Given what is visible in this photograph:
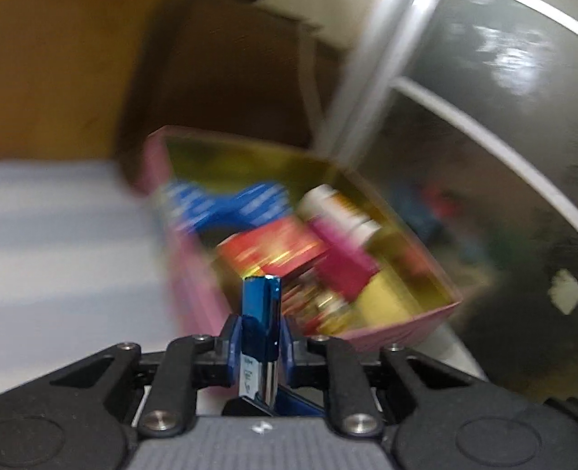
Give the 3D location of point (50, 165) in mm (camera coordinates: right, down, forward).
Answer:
(-315, -97, 366)

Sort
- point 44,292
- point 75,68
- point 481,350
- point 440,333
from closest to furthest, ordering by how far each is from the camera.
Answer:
point 44,292 < point 75,68 < point 440,333 < point 481,350

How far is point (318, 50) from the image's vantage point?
1.776ft

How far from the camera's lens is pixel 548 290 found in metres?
0.436

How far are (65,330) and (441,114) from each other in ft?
2.040

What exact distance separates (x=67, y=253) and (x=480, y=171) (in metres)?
0.596

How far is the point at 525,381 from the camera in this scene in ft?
1.512

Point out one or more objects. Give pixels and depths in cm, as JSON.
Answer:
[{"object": "bed", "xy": [17, 242], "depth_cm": 24.3}]

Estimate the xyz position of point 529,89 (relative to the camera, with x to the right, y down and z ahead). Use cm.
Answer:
(40.4, -24.1, 42.0)

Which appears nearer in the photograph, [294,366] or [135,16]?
[294,366]

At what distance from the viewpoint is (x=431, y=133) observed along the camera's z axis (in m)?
0.560

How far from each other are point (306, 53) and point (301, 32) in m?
0.039

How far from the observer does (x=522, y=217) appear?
0.464 m

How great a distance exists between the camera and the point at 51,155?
14.70 inches

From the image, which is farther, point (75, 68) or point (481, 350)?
point (481, 350)

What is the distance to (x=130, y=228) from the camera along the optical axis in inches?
13.06

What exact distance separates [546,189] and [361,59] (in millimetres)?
409

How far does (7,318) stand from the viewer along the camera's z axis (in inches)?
7.29
